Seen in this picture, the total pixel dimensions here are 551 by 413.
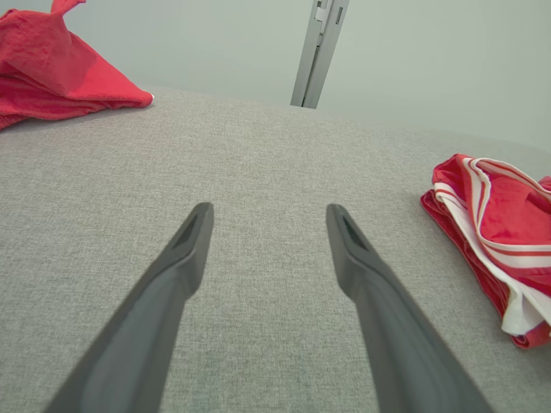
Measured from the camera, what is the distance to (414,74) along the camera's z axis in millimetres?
736

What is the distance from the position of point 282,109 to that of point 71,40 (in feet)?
0.897

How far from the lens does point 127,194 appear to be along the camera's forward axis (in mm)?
220

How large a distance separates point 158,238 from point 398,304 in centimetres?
17.2

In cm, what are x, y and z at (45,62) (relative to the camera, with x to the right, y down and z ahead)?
(-21.1, -13.2, 23.5)

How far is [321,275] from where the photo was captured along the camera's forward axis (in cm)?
20.5

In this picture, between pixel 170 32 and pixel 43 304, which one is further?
pixel 170 32

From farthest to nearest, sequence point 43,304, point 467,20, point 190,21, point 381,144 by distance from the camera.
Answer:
point 467,20
point 190,21
point 381,144
point 43,304

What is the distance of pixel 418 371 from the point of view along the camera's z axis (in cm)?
5.7

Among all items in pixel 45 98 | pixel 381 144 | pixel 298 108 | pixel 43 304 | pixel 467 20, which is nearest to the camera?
pixel 43 304

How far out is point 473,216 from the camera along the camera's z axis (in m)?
0.227

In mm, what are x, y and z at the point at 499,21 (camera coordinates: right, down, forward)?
(545, -450, 665)

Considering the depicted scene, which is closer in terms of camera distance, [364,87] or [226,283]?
[226,283]

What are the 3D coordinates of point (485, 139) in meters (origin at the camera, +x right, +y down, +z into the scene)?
(0.378, -0.121, 0.512)

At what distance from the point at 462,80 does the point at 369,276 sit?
0.907 m

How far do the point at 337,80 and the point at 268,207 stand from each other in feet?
2.010

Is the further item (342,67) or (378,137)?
(342,67)

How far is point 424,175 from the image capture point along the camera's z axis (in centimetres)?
33.2

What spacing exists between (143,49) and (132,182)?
0.569 metres

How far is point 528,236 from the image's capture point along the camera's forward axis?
22.3cm

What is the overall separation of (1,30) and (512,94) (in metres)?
1.089

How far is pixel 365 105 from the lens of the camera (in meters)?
0.781

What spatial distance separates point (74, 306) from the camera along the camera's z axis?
0.156 meters
